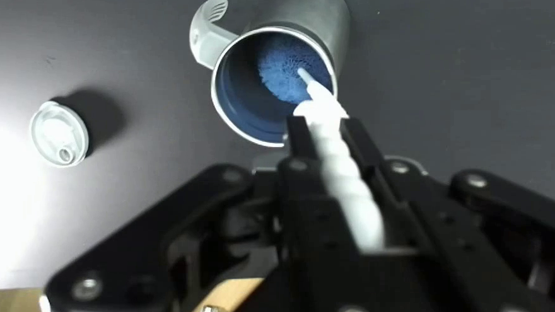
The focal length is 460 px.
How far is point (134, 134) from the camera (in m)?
0.624
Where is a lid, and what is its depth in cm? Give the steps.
Location: (57, 130)
Opposite edges: (36, 112), (83, 158)
Span in pixels = √((83 - 36)² + (158 - 112)²) = 66 px
Real span ≈ 9.0 cm
Depth = focal length × real span / span in pixels = 460 × 9.0 / 66 = 62.7 cm
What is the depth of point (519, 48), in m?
0.484
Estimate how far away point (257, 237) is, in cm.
12.4
